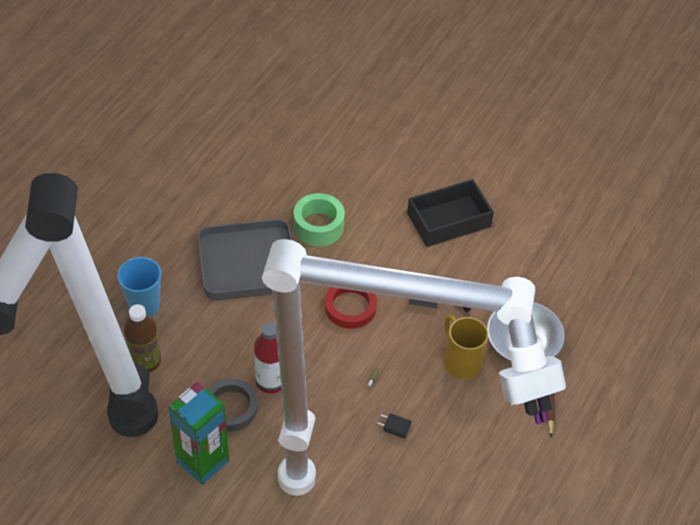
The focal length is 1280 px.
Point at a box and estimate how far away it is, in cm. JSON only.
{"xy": [199, 432], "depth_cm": 222.6}
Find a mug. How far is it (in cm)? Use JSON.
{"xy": [469, 339], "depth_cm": 254.4}
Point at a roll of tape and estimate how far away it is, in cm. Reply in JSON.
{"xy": [243, 390], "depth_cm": 247.7}
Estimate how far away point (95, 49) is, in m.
3.064
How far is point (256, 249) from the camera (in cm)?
270.7
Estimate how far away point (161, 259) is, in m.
2.684
